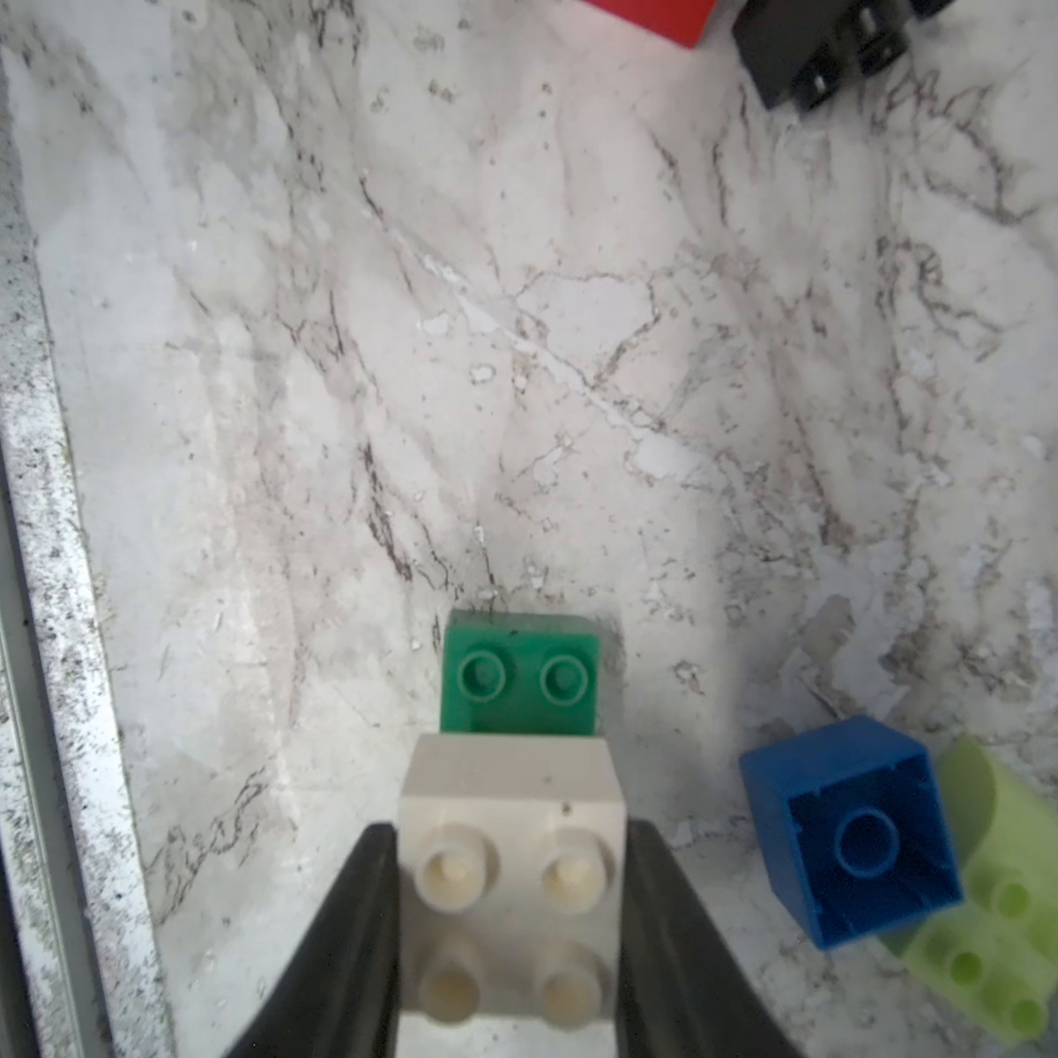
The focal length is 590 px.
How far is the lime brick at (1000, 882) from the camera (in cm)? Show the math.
True size ~ 4.6 cm
Opposite edges: (924, 981), (1057, 811)
Size in the image = sqrt((1057 - 924)**2 + (981 - 811)**2) = 216 px
Depth = focal length * true size / size in the image = 590 * 4.6 / 216 = 12.6 cm
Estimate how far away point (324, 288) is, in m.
0.135
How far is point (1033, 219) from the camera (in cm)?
14.0
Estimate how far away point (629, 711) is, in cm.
14.0
